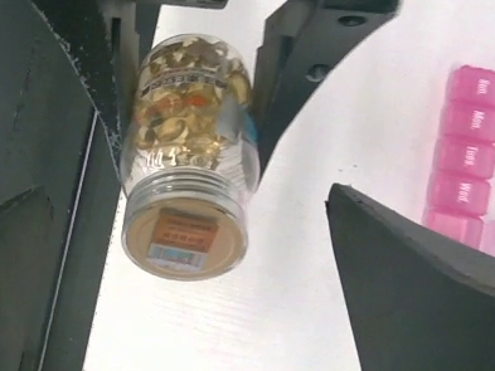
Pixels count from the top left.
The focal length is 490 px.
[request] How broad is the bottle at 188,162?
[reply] 5.0 centimeters
